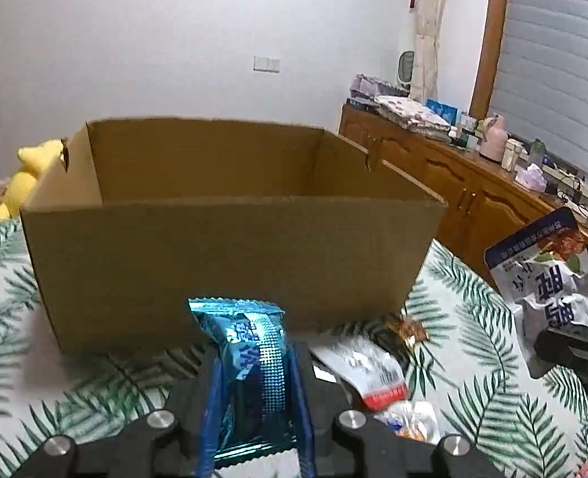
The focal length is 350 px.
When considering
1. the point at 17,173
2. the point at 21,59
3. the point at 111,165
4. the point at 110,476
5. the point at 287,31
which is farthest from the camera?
the point at 287,31

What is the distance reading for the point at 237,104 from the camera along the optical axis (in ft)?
6.533

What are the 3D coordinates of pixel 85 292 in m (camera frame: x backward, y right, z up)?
(-0.183, -0.128, -0.032)

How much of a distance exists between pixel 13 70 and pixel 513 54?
2792mm

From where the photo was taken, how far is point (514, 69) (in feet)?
4.915

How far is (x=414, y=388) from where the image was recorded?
250 millimetres

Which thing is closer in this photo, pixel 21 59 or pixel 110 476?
pixel 110 476

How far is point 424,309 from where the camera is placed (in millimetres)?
346

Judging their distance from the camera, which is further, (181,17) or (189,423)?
(181,17)

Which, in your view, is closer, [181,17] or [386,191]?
[386,191]

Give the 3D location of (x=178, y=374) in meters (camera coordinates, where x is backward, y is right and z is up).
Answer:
(-0.220, -0.080, -0.095)

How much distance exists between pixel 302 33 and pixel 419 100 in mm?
838

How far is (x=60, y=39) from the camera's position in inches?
51.45

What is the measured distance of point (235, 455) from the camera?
0.322 ft

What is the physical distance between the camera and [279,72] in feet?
6.514

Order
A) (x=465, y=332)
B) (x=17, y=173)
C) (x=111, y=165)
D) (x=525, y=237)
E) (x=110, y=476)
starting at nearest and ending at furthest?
(x=110, y=476) → (x=525, y=237) → (x=465, y=332) → (x=111, y=165) → (x=17, y=173)

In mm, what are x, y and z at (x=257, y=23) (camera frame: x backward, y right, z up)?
(-1760, -184, 1294)

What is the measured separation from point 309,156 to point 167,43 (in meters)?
1.681

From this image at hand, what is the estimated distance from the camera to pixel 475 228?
4.662 feet

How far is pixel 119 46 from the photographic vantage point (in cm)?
150.0

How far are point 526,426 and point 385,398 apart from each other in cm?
15.3

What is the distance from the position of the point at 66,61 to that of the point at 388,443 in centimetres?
208.8

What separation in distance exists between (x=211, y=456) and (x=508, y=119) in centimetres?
213.0
